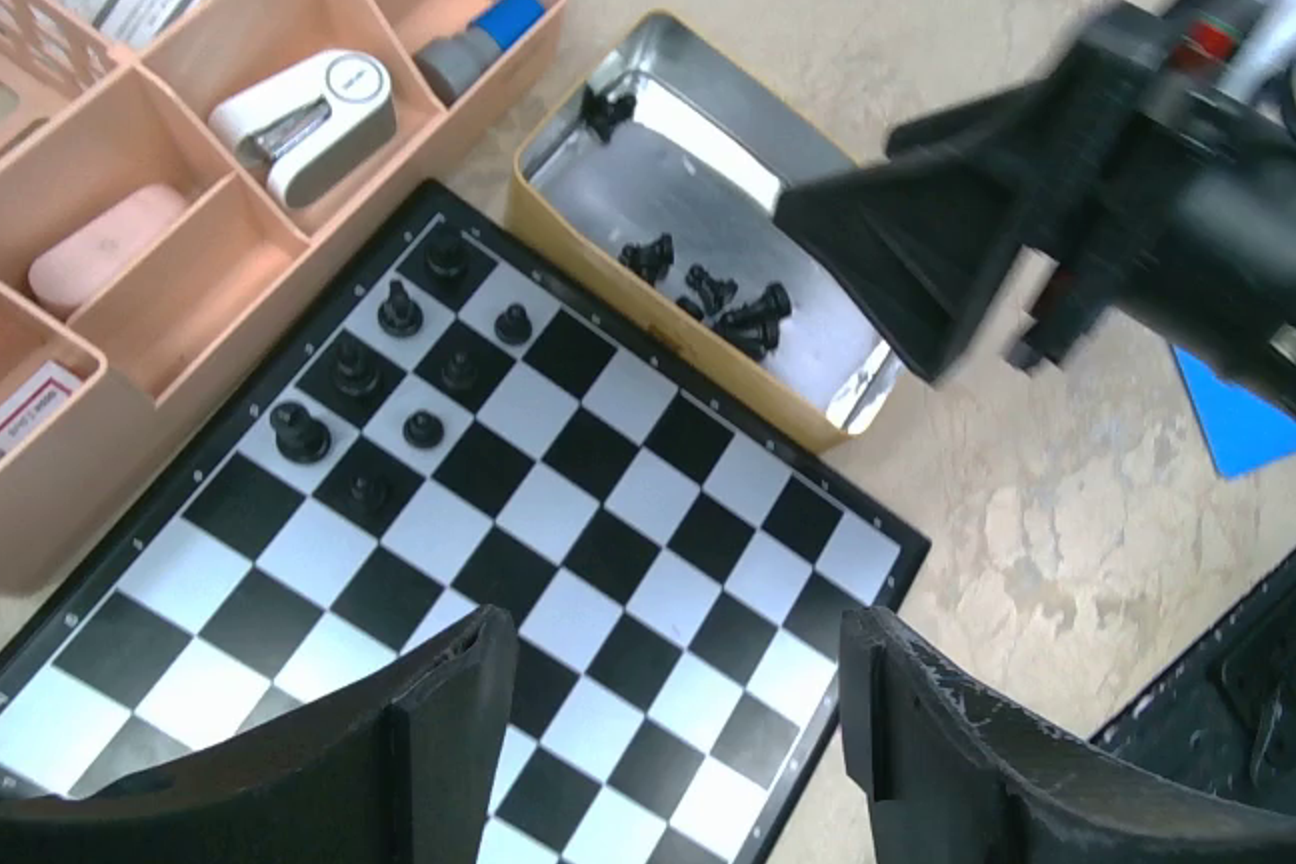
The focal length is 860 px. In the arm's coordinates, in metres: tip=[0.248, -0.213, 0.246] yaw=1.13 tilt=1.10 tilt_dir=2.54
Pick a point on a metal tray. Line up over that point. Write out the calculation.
Metal tray: at (693, 167)
Spot straight below the gripper: (552, 665)
Gap right in the image ≈ 0.056 m
Gap up in the image ≈ 0.242 m
Image right, in the arm's axes = (cos(yaw), sin(yaw)) = (cos(1.13), sin(1.13)) = (0.427, 0.904)
Image up, in the arm's axes = (-sin(yaw), cos(yaw)) = (-0.904, 0.427)
Move = gap right * image right + gap up * image up = 0.056 * (0.427, 0.904) + 0.242 * (-0.904, 0.427) = (-0.195, 0.154) m
Goal = tip + move = (0.248, -0.213) + (-0.195, 0.154) = (0.053, -0.059) m
Length of the move = sqrt((-0.195)^2 + 0.154^2) = 0.248 m
Lined up to begin with (within 0.02 m)? 0.248 >= 0.02, so no
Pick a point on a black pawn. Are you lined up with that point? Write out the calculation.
Black pawn: at (511, 323)
Spot straight below the gripper: (552, 665)
Gap right in the image ≈ -0.025 m
Gap up in the image ≈ 0.141 m
Image right, in the arm's axes = (cos(yaw), sin(yaw)) = (cos(1.13), sin(1.13)) = (0.427, 0.904)
Image up, in the arm's axes = (-sin(yaw), cos(yaw)) = (-0.904, 0.427)
Move = gap right * image right + gap up * image up = -0.025 * (0.427, 0.904) + 0.141 * (-0.904, 0.427) = (-0.138, 0.038) m
Goal = tip + move = (0.248, -0.213) + (-0.138, 0.038) = (0.110, -0.175) m
Length of the move = sqrt((-0.138)^2 + 0.038^2) = 0.143 m
Lined up (within 0.02 m)? 0.143 >= 0.02, so no
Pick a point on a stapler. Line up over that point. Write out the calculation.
Stapler: at (305, 123)
Spot straight below the gripper: (552, 665)
Gap right in the image ≈ -0.108 m
Gap up in the image ≈ 0.199 m
Image right, in the arm's axes = (cos(yaw), sin(yaw)) = (cos(1.13), sin(1.13)) = (0.427, 0.904)
Image up, in the arm's axes = (-sin(yaw), cos(yaw)) = (-0.904, 0.427)
Move = gap right * image right + gap up * image up = -0.108 * (0.427, 0.904) + 0.199 * (-0.904, 0.427) = (-0.226, -0.013) m
Goal = tip + move = (0.248, -0.213) + (-0.226, -0.013) = (0.022, -0.226) m
Length of the move = sqrt((-0.226)^2 + (-0.013)^2) = 0.226 m
Lined up to begin with (within 0.02 m)? 0.226 >= 0.02, so no
